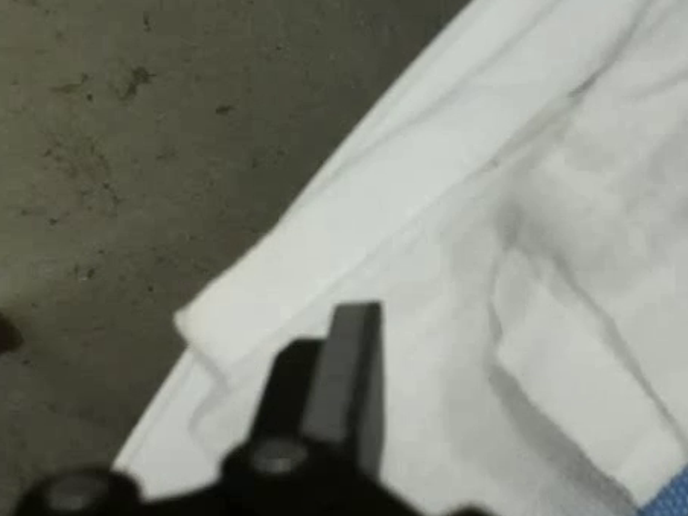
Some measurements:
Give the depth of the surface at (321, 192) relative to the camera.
21.5 centimeters from the camera.
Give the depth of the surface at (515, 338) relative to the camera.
18.2 centimeters from the camera.
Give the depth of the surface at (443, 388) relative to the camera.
21.5 centimeters from the camera.
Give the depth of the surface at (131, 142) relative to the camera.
100.8 centimeters from the camera.
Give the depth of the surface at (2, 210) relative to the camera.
103.3 centimeters from the camera.
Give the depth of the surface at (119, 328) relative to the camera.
102.6 centimeters from the camera.
